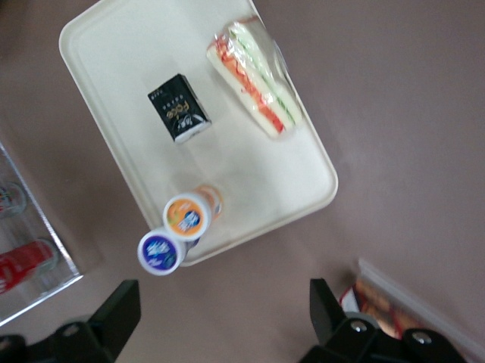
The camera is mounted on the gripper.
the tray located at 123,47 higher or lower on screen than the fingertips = higher
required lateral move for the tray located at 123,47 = left
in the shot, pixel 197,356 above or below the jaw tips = below
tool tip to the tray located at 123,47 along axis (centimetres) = 27.7
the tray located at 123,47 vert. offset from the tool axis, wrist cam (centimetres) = up by 20.8
